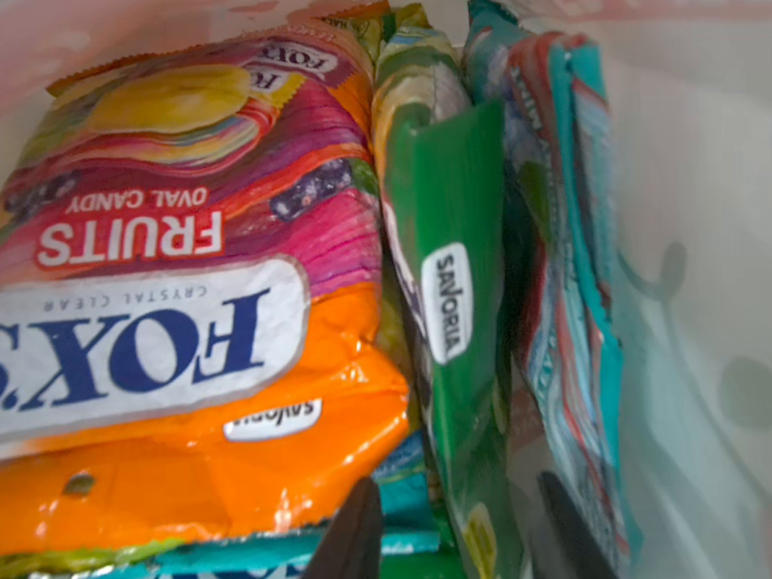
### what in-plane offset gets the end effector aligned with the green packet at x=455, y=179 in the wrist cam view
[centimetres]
Right: 0 centimeters / up: 5 centimeters.

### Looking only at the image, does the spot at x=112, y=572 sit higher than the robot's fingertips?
No.

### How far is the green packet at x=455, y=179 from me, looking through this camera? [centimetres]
10 centimeters.

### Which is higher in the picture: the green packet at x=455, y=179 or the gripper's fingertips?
The green packet at x=455, y=179.

